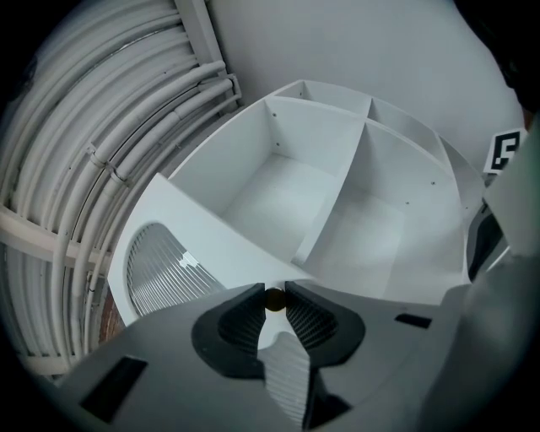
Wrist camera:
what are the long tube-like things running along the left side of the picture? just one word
pipes

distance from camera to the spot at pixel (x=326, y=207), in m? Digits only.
0.166

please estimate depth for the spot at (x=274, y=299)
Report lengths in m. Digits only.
0.100

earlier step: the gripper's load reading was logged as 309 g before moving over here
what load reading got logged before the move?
the logged load reading was 309 g.

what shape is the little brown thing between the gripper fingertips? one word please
round

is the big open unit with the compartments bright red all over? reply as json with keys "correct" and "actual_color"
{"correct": false, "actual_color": "white"}

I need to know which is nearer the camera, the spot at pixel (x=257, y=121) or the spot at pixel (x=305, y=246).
spot at pixel (x=305, y=246)

